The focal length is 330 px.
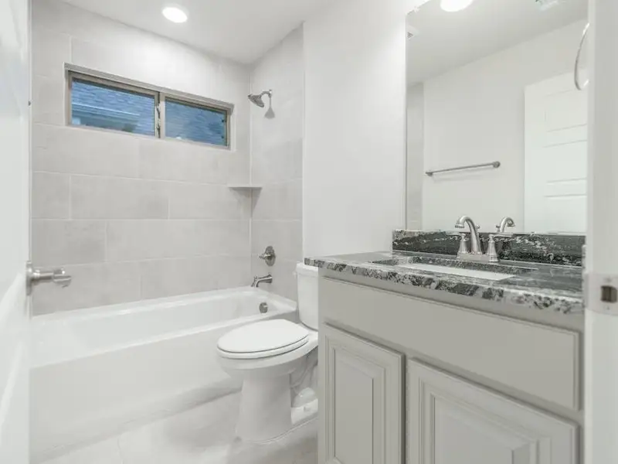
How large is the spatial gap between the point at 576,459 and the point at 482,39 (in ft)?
4.91

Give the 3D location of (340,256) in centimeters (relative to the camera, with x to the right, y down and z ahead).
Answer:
(14, 11, 143)

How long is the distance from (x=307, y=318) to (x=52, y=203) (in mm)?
1747

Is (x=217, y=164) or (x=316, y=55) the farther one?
(x=217, y=164)

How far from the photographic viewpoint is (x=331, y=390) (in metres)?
1.24

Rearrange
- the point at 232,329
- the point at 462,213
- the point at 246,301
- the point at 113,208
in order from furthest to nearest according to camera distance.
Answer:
the point at 246,301
the point at 113,208
the point at 232,329
the point at 462,213

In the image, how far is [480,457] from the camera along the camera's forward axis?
79 cm

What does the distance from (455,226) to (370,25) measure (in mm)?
1252

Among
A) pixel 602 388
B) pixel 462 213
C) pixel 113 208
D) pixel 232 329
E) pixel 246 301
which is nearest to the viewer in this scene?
pixel 602 388

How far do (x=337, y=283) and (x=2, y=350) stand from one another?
920 millimetres

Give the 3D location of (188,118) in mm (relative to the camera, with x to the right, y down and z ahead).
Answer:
(-984, -921, 2660)

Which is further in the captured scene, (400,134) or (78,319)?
(78,319)

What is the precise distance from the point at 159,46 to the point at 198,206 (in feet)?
3.94

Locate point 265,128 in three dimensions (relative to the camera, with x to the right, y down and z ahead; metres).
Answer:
(-0.36, -0.85, 2.70)

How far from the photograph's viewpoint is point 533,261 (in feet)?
4.00

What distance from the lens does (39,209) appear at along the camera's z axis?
2.00 metres

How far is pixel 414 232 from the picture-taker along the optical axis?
63.6 inches

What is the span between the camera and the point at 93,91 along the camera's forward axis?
226 cm

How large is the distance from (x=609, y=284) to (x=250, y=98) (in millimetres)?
2625

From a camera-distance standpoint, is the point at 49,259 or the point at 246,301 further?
the point at 246,301

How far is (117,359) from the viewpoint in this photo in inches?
65.1

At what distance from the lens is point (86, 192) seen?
2.16m

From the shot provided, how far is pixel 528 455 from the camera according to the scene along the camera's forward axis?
70 cm
